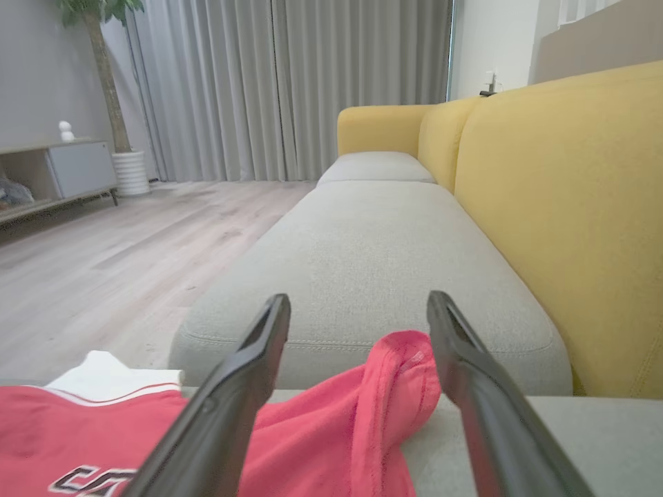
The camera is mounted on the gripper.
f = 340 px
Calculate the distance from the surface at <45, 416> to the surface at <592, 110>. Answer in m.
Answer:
The distance is about 0.75 m.
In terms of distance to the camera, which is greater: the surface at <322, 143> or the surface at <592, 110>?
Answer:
Probably the surface at <322, 143>.
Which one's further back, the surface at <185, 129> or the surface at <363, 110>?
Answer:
Farther: the surface at <185, 129>
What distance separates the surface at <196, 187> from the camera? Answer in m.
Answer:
Estimated at 3.35 m.
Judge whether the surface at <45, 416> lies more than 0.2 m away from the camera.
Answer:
yes
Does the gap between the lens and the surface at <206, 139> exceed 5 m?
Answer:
no
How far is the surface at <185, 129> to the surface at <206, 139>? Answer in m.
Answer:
Approximately 0.22 m.
